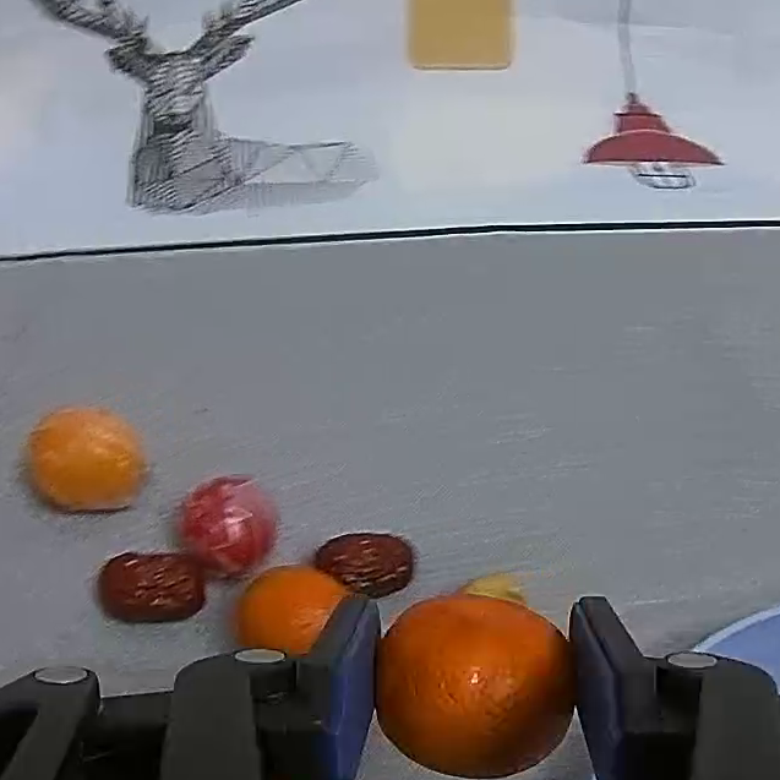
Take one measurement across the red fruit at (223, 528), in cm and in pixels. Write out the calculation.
Real size: about 2.9 cm
Edge pixels: (197, 555), (263, 489)
Size in the image = sqrt((263 - 197)^2 + (555 - 489)^2) = 93 px
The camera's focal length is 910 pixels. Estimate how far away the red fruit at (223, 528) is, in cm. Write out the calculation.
Depth = focal length * real size / size in the image = 910 * 2.9 / 93 = 28.4 cm
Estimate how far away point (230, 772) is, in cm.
7.8
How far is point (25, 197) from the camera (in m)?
0.401
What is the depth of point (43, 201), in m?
0.402
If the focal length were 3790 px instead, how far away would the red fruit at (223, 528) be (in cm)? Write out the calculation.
Depth = focal length * real size / size in the image = 3790 * 2.9 / 93 = 118.2 cm
